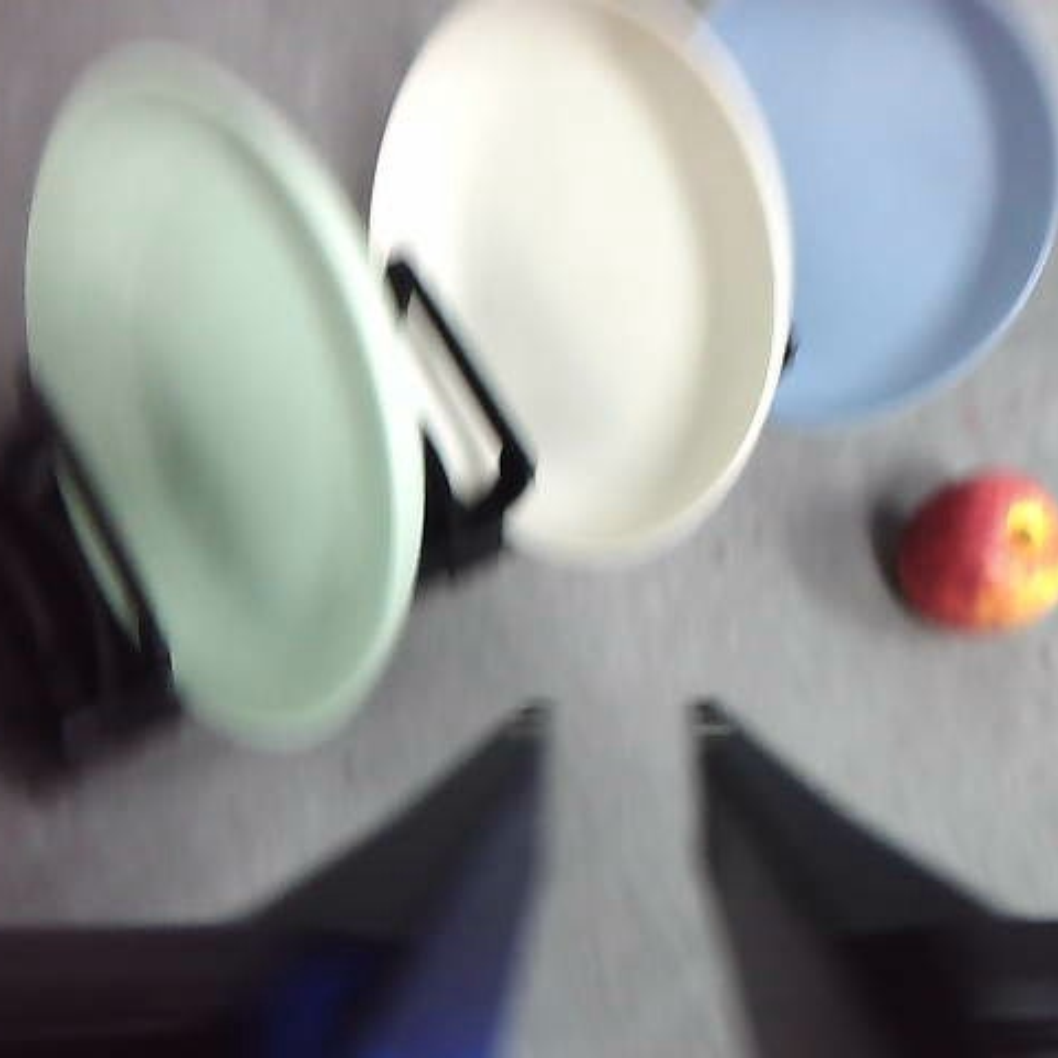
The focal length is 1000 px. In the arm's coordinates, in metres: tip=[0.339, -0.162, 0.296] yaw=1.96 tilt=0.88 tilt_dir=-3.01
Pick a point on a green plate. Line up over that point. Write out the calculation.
Green plate: at (219, 364)
Spot straight below the gripper: (404, 944)
Offset right in the picture ≈ -0.087 m
Offset up in the picture ≈ 0.169 m
Picture right, in the arm's axes = (cos(yaw), sin(yaw)) = (cos(1.96), sin(1.96)) = (-0.379, 0.925)
Picture up, in the arm's axes = (-sin(yaw), cos(yaw)) = (-0.925, -0.379)
Move = offset right · picture right + offset up · picture up = -0.087 · (-0.379, 0.925) + 0.169 · (-0.925, -0.379) = (-0.123, -0.145) m
Target = tip + move = (0.339, -0.162) + (-0.123, -0.145) = (0.216, -0.307) m
Distance to move = √((-0.123)² + (-0.145)²) = 0.190 m
Lined up to begin with (within 0.02 m)? 0.190 ≥ 0.02, so no
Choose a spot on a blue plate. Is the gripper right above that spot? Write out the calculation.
Blue plate: at (909, 109)
Spot straight below the gripper: (404, 944)
Offset right in the picture ≈ 0.173 m
Offset up in the picture ≈ 0.330 m
Picture right, in the arm's axes = (cos(yaw), sin(yaw)) = (cos(1.96), sin(1.96)) = (-0.379, 0.925)
Picture up, in the arm's axes = (-sin(yaw), cos(yaw)) = (-0.925, -0.379)
Move = offset right · picture right + offset up · picture up = 0.173 · (-0.379, 0.925) + 0.330 · (-0.925, -0.379) = (-0.371, 0.035) m
Target = tip + move = (0.339, -0.162) + (-0.371, 0.035) = (-0.032, -0.127) m
Distance to move = √((-0.371)² + 0.035²) = 0.373 m
Lined up (within 0.02 m)? 0.373 ≥ 0.02, so no
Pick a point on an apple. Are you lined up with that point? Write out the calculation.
Apple: at (984, 549)
Spot straight below the gripper: (404, 944)
Offset right in the picture ≈ 0.239 m
Offset up in the picture ≈ 0.166 m
Picture right, in the arm's axes = (cos(yaw), sin(yaw)) = (cos(1.96), sin(1.96)) = (-0.379, 0.925)
Picture up, in the arm's axes = (-sin(yaw), cos(yaw)) = (-0.925, -0.379)
Move = offset right · picture right + offset up · picture up = 0.239 · (-0.379, 0.925) + 0.166 · (-0.925, -0.379) = (-0.244, 0.158) m
Target = tip + move = (0.339, -0.162) + (-0.244, 0.158) = (0.095, -0.004) m
Distance to move = √((-0.244)² + 0.158²) = 0.291 m
Lined up (within 0.02 m)? 0.291 ≥ 0.02, so no
